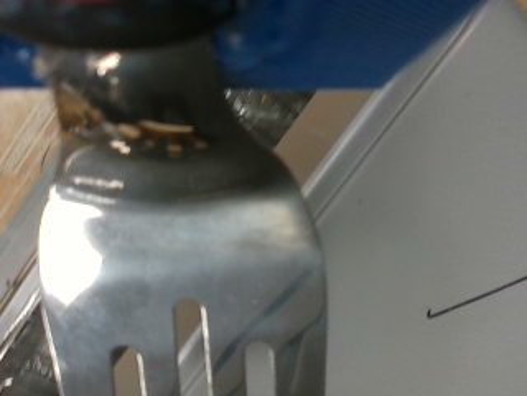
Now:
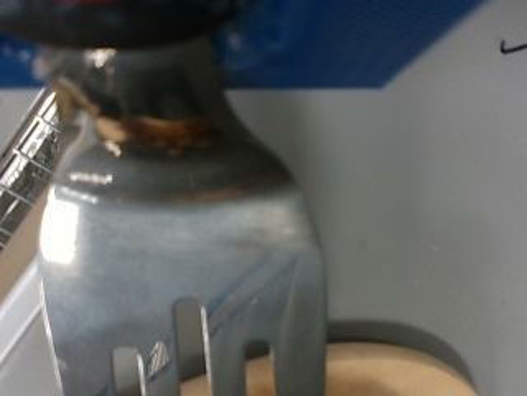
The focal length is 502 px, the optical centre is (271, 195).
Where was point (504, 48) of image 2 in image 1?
[431, 313]
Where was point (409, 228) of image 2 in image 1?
out of view
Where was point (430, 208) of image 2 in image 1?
out of view
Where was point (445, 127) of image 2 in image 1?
[386, 370]
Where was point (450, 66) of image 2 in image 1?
[388, 331]
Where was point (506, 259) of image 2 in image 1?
out of view
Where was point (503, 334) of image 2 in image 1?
out of view
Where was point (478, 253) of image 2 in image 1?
out of view
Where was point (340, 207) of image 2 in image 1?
out of view
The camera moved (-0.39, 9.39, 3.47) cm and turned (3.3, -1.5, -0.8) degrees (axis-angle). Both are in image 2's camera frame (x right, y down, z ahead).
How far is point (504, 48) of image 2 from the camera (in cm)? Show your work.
Same point in image 1: (431, 313)
Lens distortion: small
Without the rotation = (431, 313) rotated by (-3.3, 1.5, 0.8) degrees = (446, 348)
Shift in y = 348 - 48 = 300 px
Pixels from centre = 348 - 195 = 153 px
Depth = (focal length × move down - pixels from centre × move ahead) / shift = (502 × 9.39 - 153 × 3.47) / 300 = (4713.78 - 530.91) / 300 = 4182.87 / 300 = 13.9 cm
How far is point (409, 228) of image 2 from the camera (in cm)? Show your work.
Same point in image 1: out of view, so can't triangulate
Estimated depth ≈ 15.3 cm
